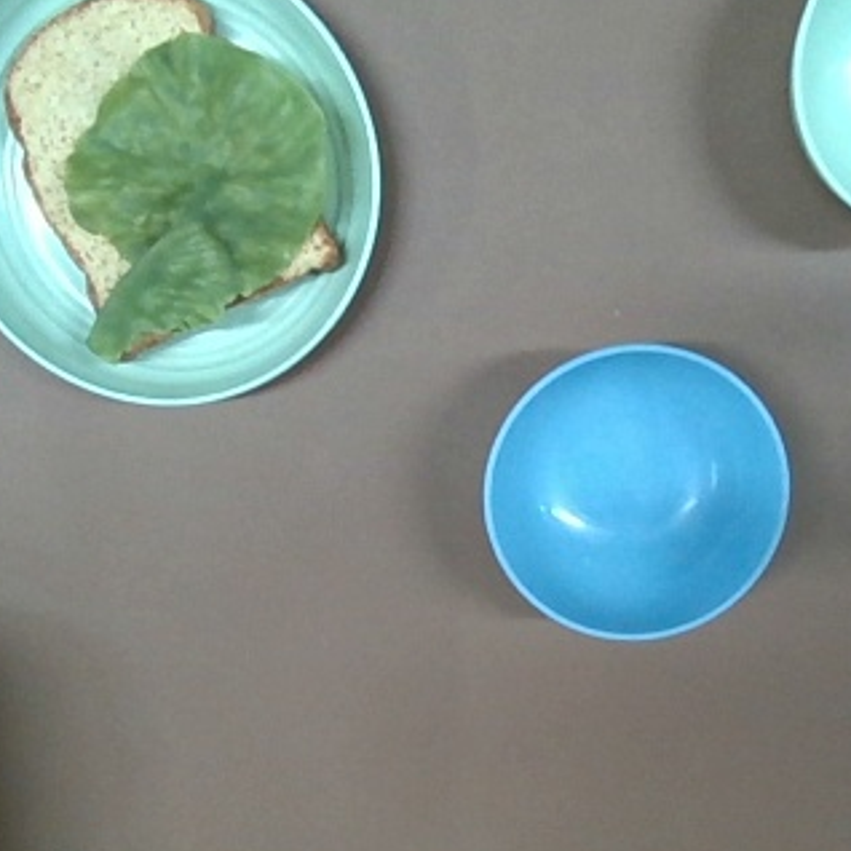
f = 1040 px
What's the blue bowl located at (638,469)'s width in mm? No need to be exact. Tell me briefly.
roughly 135 mm
Give me the range from the camera to the blue bowl located at (638,469). Report lengths in mm. No need to be exact. Tell me briefly.
It's roughly 498 mm from the lens.
Report the depth value at the plate located at (25,282). Report lengths in mm. No need to be exact. Tell me briefly.
I'd say 473 mm.
